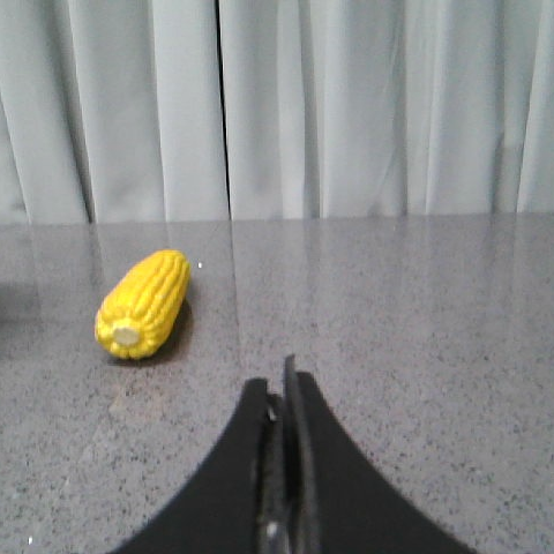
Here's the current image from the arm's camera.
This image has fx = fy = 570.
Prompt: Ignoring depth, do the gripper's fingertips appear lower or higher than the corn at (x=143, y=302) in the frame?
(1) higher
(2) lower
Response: 2

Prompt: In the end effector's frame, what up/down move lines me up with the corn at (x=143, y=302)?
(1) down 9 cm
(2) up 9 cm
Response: 1

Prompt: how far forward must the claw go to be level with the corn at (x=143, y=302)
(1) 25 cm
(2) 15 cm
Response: 1

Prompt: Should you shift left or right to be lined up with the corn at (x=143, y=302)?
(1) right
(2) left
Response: 2

